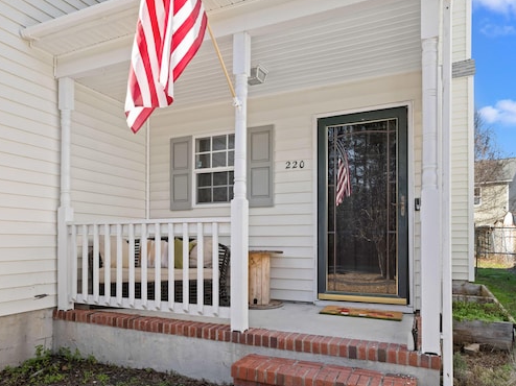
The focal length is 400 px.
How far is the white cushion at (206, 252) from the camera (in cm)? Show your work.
Opposite edges: (205, 237), (205, 267)
True size ≈ 33.7 cm
Size in the image = 267 − 237 = 30 px
Depth = focal length × true size / size in the image = 400 × 33.7 / 30 = 449.3 cm
